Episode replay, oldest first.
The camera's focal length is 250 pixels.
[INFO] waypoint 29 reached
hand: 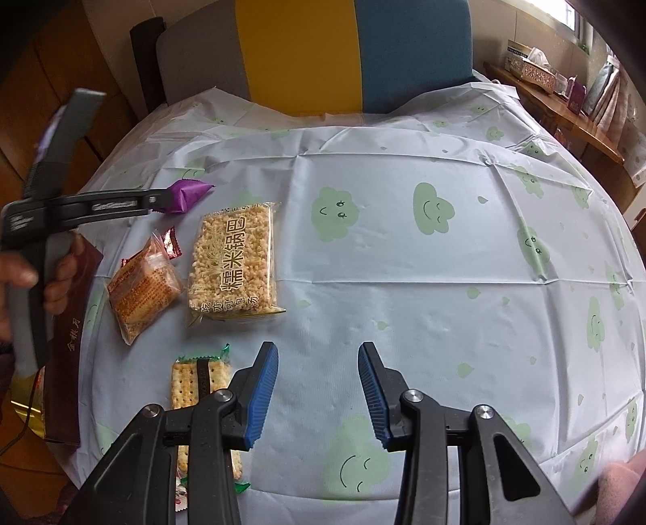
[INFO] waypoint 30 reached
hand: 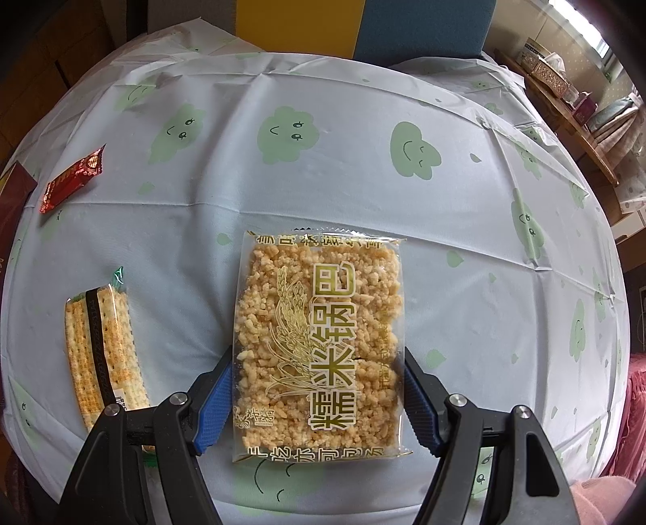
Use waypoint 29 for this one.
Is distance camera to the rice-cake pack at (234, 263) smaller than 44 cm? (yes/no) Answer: Yes.
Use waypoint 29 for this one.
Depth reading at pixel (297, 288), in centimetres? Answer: 19.7
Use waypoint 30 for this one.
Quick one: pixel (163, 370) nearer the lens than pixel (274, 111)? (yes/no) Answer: Yes.
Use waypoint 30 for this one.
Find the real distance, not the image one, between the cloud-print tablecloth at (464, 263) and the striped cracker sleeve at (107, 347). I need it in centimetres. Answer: 21.2
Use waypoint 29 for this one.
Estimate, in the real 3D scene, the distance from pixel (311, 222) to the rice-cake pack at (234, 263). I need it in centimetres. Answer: 8.1
